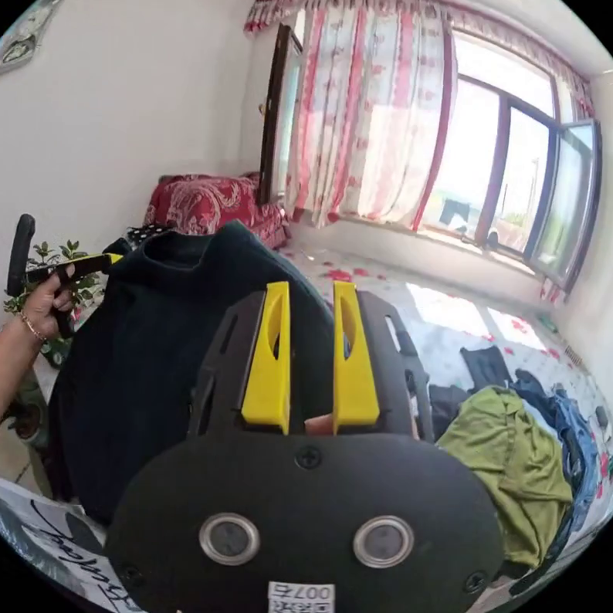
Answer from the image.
is the surface at (421, 111) further away than 3 ft from cam
Yes or no? Yes.
What's the depth to the surface at (381, 120) in feet? Reply in plain English. Estimated at 4.2 ft.
How far back from the lens is the surface at (404, 177) in feet? Reply in plain English. Looks like 4.9 ft.
distance from camera to the surface at (455, 124) in feet? Reply in plain English. Close to 3.5 ft.
